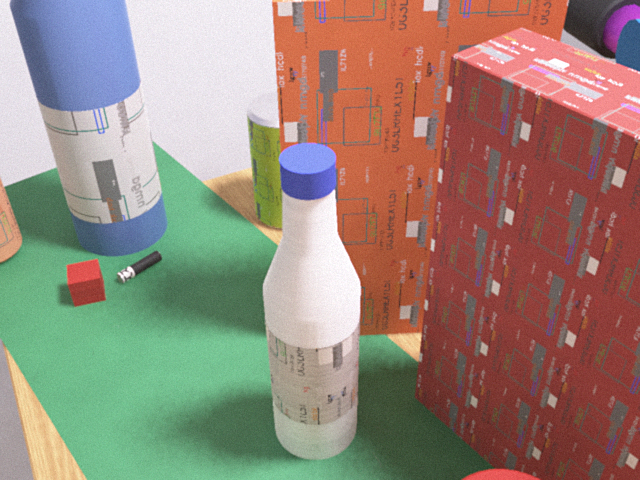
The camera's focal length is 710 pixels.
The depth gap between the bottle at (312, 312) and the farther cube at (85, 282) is 200 mm.
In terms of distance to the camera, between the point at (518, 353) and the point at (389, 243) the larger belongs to the point at (389, 243).
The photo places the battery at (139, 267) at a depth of 652 mm.
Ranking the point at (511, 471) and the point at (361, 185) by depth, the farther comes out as the point at (361, 185).
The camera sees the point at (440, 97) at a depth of 457 mm.
